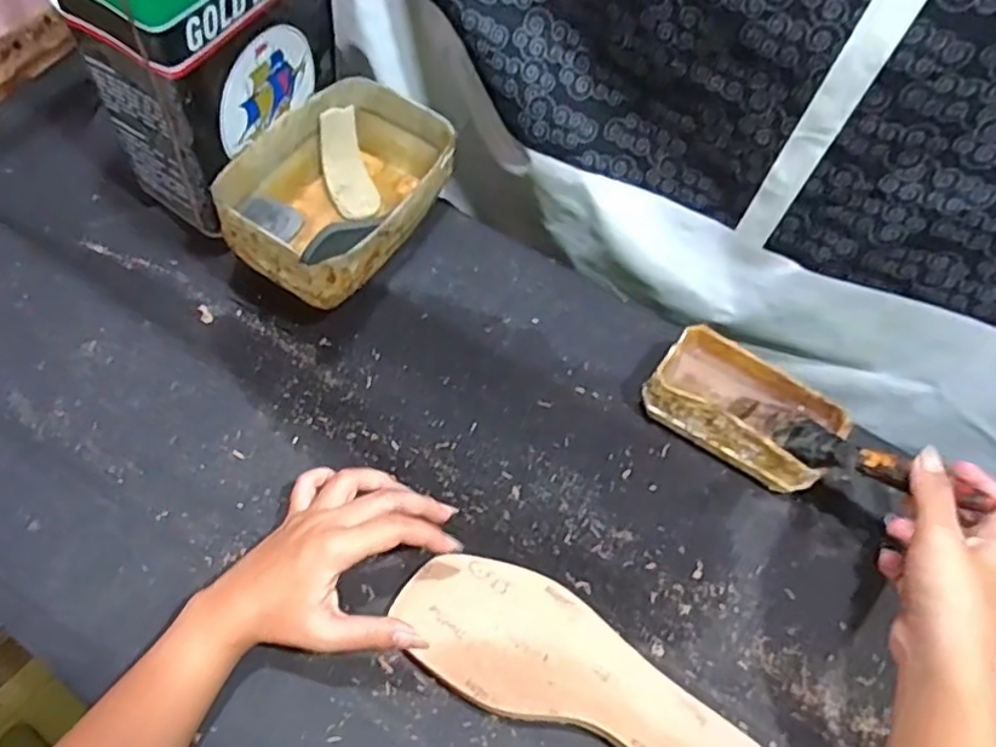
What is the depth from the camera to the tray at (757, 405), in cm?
48.7
